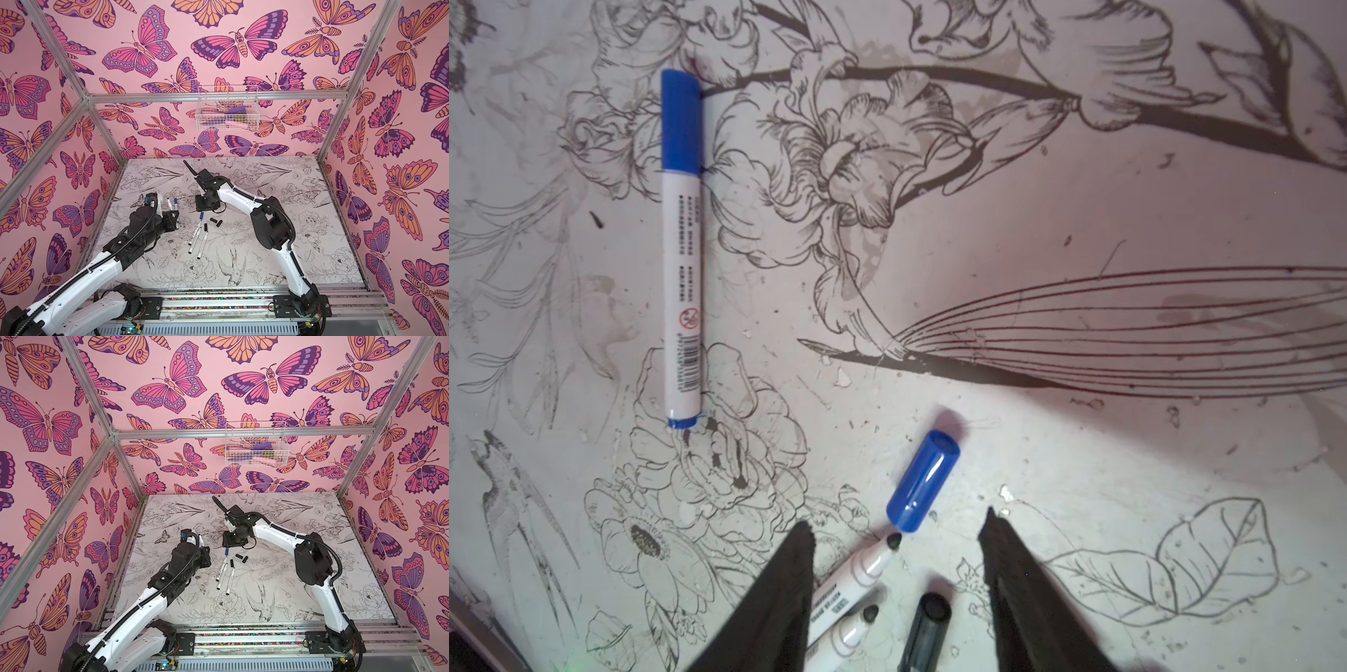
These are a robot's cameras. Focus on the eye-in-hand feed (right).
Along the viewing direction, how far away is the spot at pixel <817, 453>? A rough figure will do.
About 6 inches

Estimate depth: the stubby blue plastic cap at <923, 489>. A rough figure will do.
About 5 inches

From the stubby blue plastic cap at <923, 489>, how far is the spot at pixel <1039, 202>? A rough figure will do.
About 4 inches

